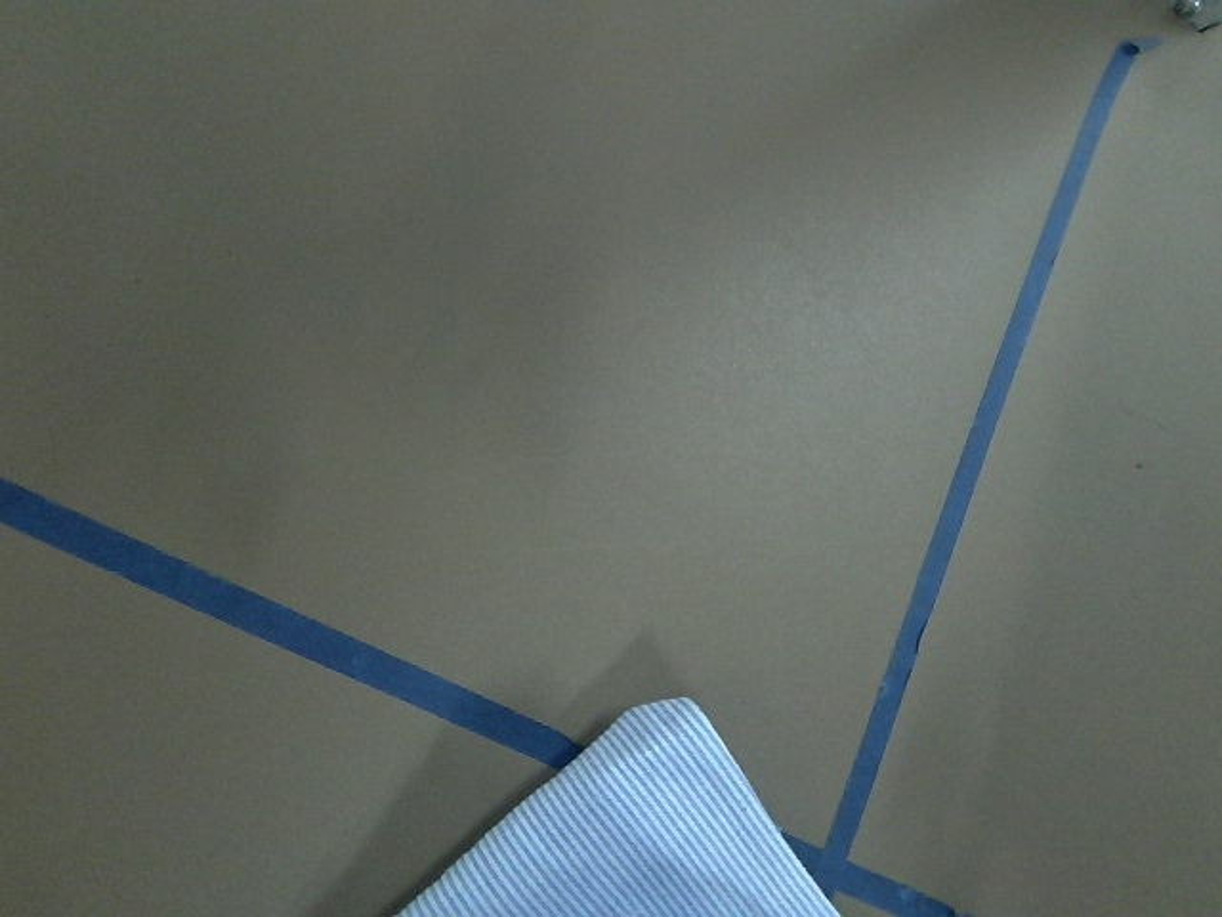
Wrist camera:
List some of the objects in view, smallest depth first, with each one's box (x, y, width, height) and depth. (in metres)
blue tape: [0, 480, 582, 288]; 0.223 m
white striped cloth: [401, 699, 435, 218]; 0.249 m
blue tape: [817, 38, 342, 856]; 0.288 m

